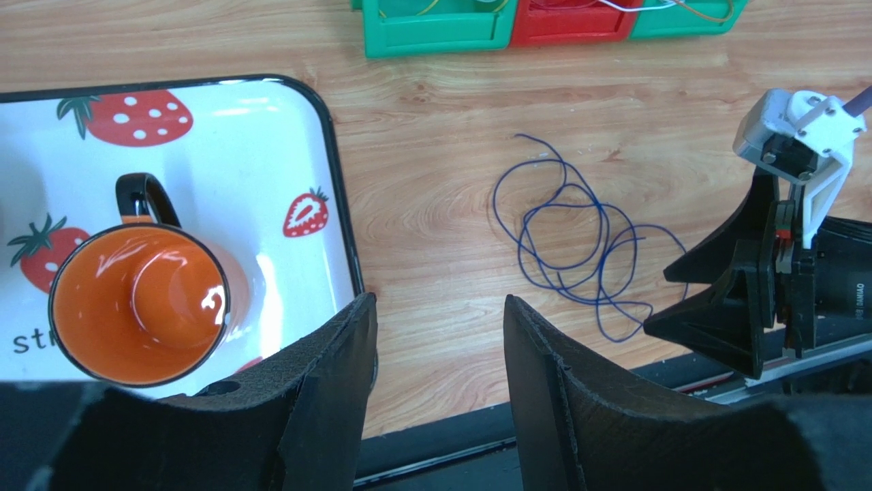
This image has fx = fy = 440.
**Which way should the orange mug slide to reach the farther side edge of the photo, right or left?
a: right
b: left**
a

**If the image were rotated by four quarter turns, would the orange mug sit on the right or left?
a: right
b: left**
b

